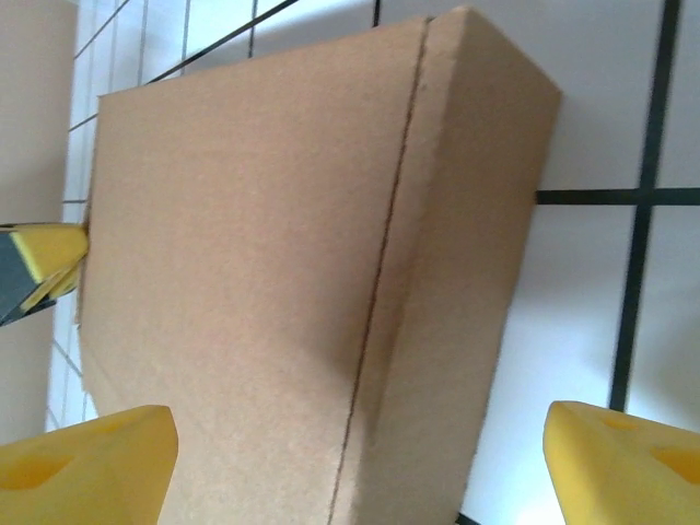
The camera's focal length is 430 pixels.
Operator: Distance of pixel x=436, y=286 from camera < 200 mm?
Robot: Yes.
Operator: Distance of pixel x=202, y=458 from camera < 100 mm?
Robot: No.
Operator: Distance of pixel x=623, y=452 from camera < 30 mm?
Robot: No.
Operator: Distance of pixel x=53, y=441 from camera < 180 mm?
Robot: Yes.
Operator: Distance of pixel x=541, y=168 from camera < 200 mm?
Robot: Yes.
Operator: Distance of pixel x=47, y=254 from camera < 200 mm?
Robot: No.
